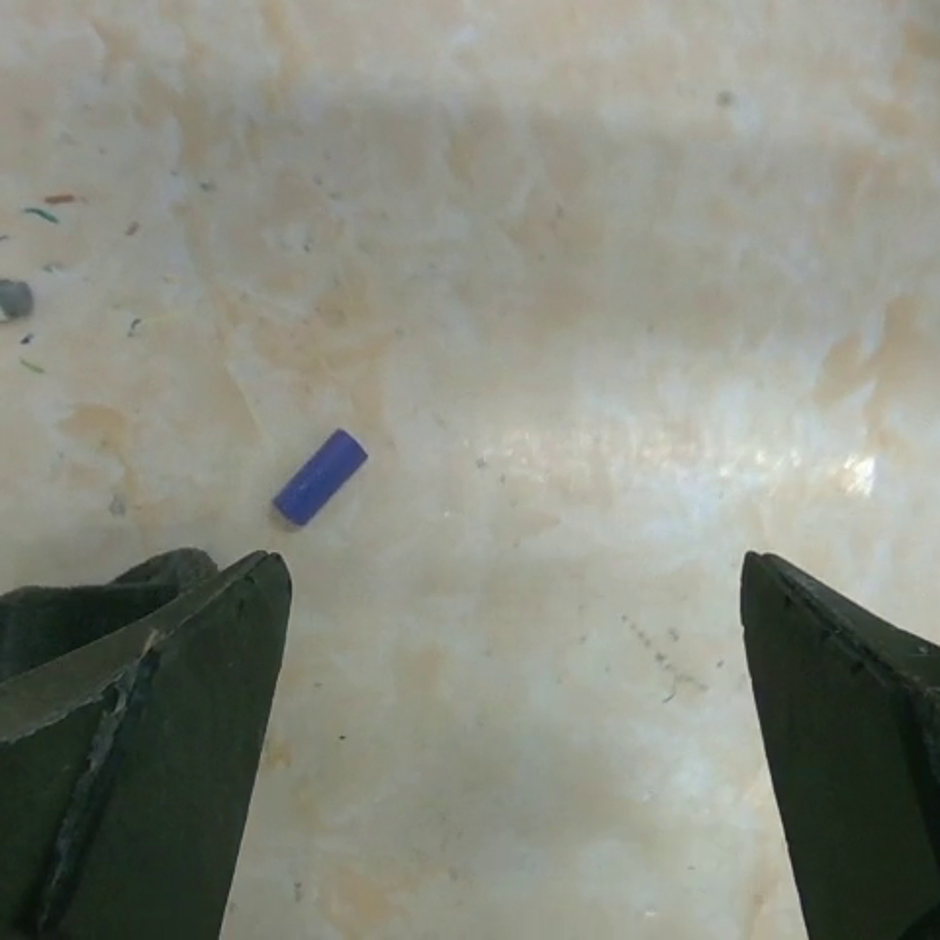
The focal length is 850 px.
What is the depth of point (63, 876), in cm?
7.6
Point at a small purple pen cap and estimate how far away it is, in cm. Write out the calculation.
Pixel: (320, 476)
Endpoints: (282, 519), (356, 438)
Apparent span = √((356 − 282)² + (519 − 438)²) = 110 px
True span ≈ 3.3 cm
Distance = focal length × true span ÷ apparent span = 850 × 3.3 ÷ 110 = 25.5 cm
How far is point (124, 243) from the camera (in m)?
0.28
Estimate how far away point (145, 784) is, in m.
0.09
